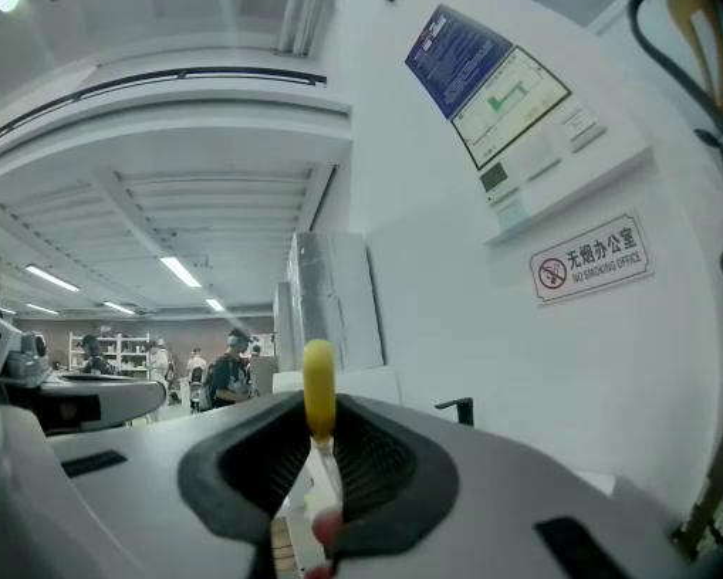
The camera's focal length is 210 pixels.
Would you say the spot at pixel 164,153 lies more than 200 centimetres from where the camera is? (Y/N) N.
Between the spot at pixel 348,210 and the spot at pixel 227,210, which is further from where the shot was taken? The spot at pixel 227,210.
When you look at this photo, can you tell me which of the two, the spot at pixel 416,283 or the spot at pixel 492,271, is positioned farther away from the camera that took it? The spot at pixel 416,283.
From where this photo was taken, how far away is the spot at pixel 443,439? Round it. Approximately 6 centimetres.
